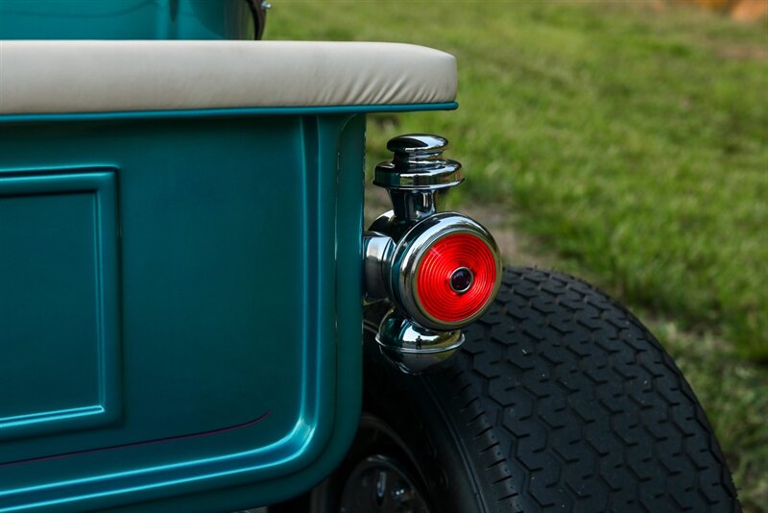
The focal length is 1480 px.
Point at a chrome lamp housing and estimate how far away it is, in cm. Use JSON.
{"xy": [410, 250], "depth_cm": 138.1}
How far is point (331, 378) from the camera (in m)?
1.428
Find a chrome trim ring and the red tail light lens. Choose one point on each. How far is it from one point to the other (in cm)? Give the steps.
Chrome trim ring: pixel (415, 256), depth ~ 137.8 cm
Red tail light lens: pixel (456, 278), depth ~ 139.2 cm
Offset across the image ~ 4.4 cm
Depth offset = 139.2 - 137.8 = 1.4 cm
Distance = sqrt(offset across the image**2 + depth offset**2) = sqrt(4.4**2 + 1.4**2) = 4.6 cm
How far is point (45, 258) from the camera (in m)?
1.287
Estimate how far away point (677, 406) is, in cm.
152.9
